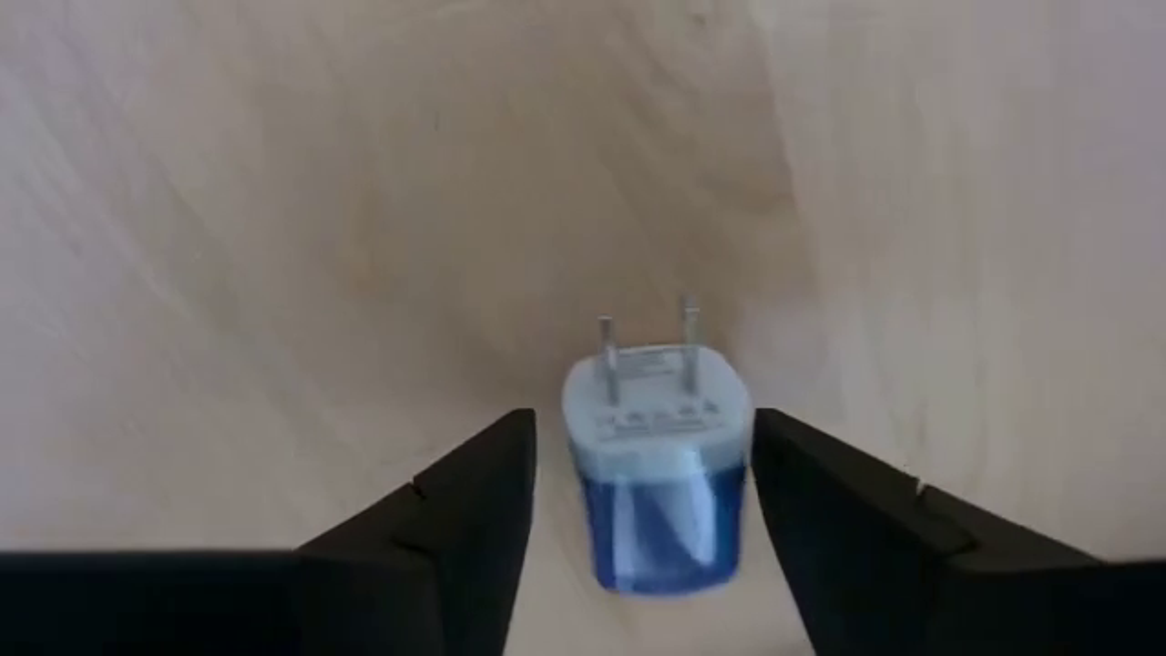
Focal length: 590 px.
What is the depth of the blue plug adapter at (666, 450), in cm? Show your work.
Physical span ~ 2.6 cm
Opposite edges: (575, 468), (751, 434)
Span in the image = sqrt((751 - 575)**2 + (468 - 434)**2) = 179 px
Depth = focal length * physical span / span in the image = 590 * 2.6 / 179 = 8.6 cm
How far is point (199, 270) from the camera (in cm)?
9.9
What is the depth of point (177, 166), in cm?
9.1
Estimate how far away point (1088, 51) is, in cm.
9.2
